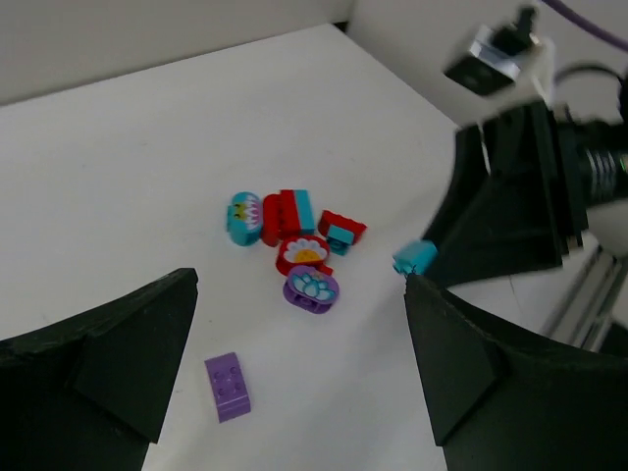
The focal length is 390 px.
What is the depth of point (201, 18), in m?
0.620
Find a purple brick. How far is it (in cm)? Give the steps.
Position in the image: (230, 392)
Opposite edges: (220, 356), (235, 416)
Apparent size = sqrt((235 - 220)^2 + (416 - 356)^2) = 62 px
Actual size ≈ 5.9 cm
Depth = focal length * actual size / apparent size = 390 * 5.9 / 62 = 37.1 cm
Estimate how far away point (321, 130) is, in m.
0.646
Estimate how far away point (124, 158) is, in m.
0.514
